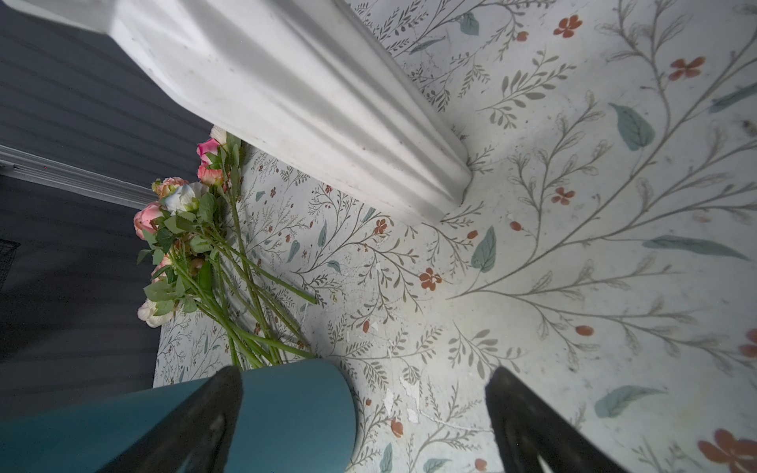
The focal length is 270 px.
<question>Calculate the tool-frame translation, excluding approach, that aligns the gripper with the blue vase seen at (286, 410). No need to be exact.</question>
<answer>left by 6 cm, then down by 11 cm</answer>
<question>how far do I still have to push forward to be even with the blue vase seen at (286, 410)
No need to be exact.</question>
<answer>6 cm</answer>
